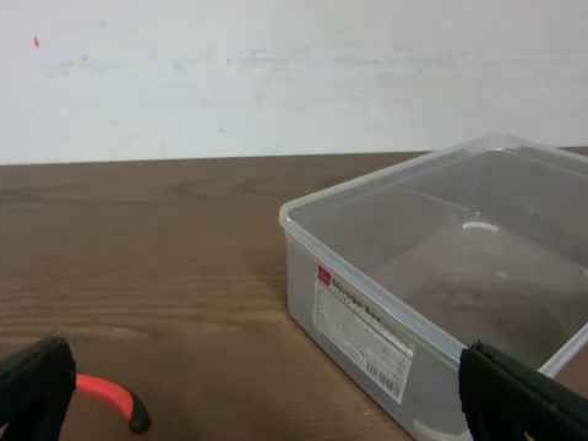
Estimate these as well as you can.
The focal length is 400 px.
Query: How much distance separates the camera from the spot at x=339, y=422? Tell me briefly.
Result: Somewhere near 0.256 metres.
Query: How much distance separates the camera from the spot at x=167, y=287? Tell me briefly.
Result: Somewhere near 0.353 metres.
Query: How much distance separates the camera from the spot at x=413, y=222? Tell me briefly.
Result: Somewhere near 0.404 metres.
